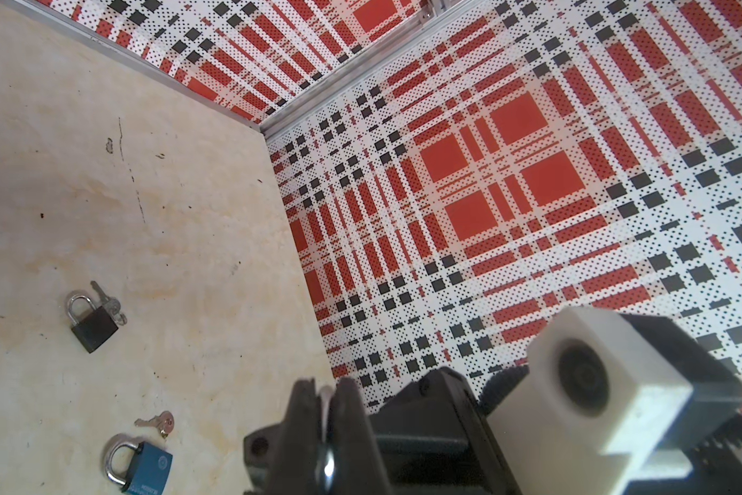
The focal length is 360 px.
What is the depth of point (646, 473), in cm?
10.9
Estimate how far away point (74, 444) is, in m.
0.304
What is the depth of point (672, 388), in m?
0.097
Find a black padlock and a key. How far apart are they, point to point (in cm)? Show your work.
Black padlock: pixel (93, 329), depth ~ 34.3 cm
Key: pixel (111, 303), depth ~ 37.5 cm
Difference across the image ~ 1.5 cm
Depth difference = 37.5 - 34.3 = 3.2 cm
Total distance = sqrt(difference across the image**2 + depth difference**2) = sqrt(1.5**2 + 3.2**2) = 3.5 cm
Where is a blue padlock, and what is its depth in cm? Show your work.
Position in the image: (143, 484)
Edges: (107, 456), (166, 480)
Size in pixels = sqrt((166 - 107)**2 + (480 - 456)**2) = 64 px
Actual size ~ 5.8 cm
Depth = focal length * actual size / size in pixels = 360 * 5.8 / 64 = 32.6 cm
